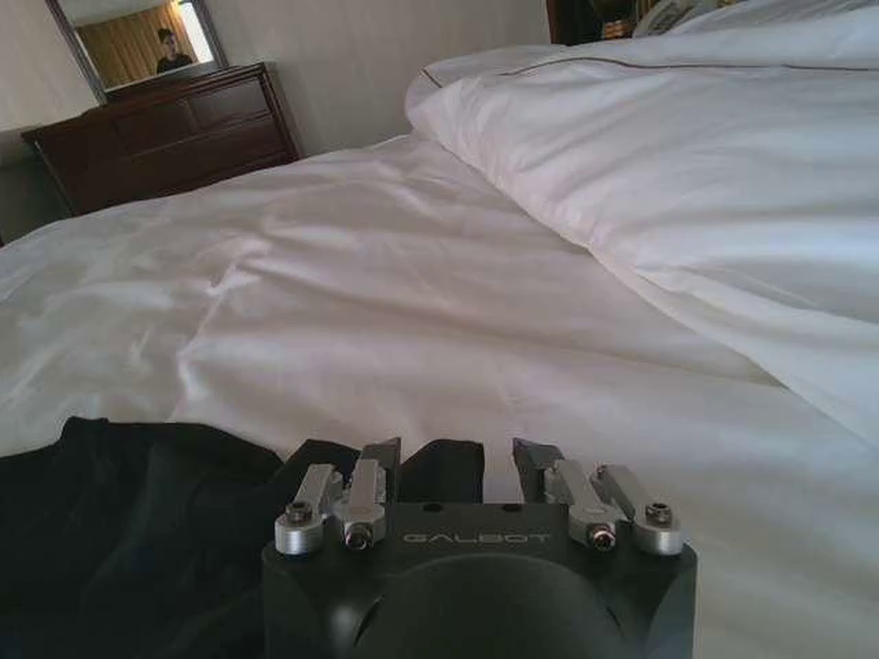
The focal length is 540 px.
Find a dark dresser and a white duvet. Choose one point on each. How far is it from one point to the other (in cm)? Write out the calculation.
Dark dresser: at (184, 136), depth: about 257.2 cm
White duvet: at (364, 295), depth: about 49.0 cm
Gap in the image plane: about 146.1 cm
Depth gap = 257.2 - 49.0 = 208.2 cm
Straight-line distance = sqrt(gap in the image plane^2 + depth gap^2) = sqrt(146.1^2 + 208.2^2) = 254.3 cm
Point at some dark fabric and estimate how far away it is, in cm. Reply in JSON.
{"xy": [135, 525], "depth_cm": 30.0}
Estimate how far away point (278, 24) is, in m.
2.836
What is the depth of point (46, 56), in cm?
272.2
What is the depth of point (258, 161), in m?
2.669
